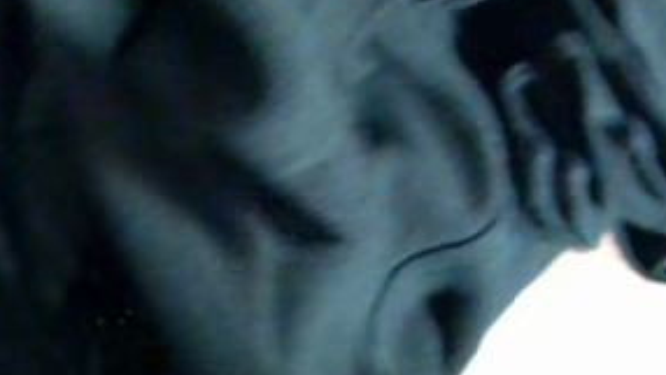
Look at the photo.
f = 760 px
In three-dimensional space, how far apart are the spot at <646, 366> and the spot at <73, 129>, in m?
~0.364 metres.
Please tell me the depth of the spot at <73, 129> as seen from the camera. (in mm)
~105 millimetres.
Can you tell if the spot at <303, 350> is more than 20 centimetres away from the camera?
No.
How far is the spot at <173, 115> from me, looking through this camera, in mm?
~109 millimetres.
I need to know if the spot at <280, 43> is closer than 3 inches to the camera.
No.
